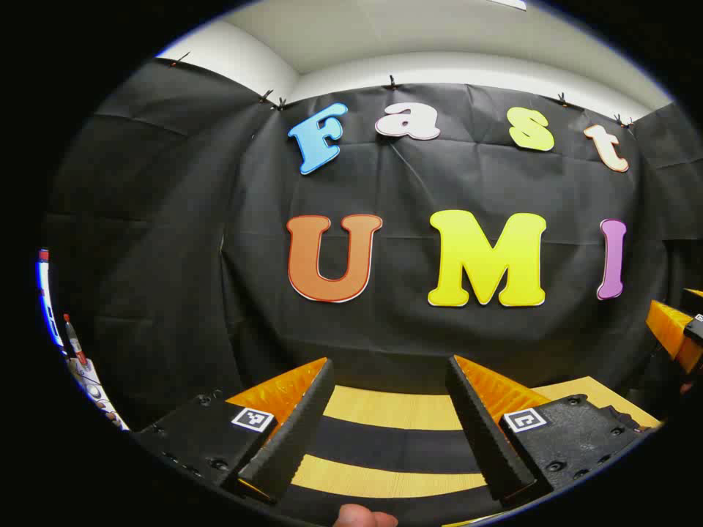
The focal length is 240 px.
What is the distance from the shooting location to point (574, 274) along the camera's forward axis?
1.445 ft

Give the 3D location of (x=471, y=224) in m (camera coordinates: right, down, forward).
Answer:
(0.305, -0.117, 0.536)

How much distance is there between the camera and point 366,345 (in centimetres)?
60.5

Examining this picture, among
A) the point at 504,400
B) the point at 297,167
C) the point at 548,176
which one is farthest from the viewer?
the point at 297,167

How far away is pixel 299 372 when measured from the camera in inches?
4.78

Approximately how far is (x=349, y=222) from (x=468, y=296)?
1.277 feet

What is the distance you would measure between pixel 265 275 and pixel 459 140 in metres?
0.782

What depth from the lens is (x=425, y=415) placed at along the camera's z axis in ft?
1.489

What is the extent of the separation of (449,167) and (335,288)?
1.657 ft

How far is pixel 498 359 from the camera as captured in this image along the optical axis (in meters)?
0.487

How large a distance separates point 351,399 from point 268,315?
1.246ft

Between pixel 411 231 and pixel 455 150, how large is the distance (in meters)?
0.329

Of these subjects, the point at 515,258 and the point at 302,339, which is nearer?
the point at 515,258

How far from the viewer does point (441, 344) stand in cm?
54.4

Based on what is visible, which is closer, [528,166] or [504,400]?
[504,400]

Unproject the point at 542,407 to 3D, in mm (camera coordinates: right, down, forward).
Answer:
(67, 63, 49)

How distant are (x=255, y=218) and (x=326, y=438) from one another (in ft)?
2.439

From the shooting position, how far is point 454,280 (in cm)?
53.8

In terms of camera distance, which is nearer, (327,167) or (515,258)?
(515,258)

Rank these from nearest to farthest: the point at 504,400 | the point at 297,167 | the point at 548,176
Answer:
the point at 504,400 → the point at 548,176 → the point at 297,167

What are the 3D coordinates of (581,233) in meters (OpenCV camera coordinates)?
(0.671, -0.109, 0.440)

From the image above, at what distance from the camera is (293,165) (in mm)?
734

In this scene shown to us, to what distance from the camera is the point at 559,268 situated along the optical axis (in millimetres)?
460
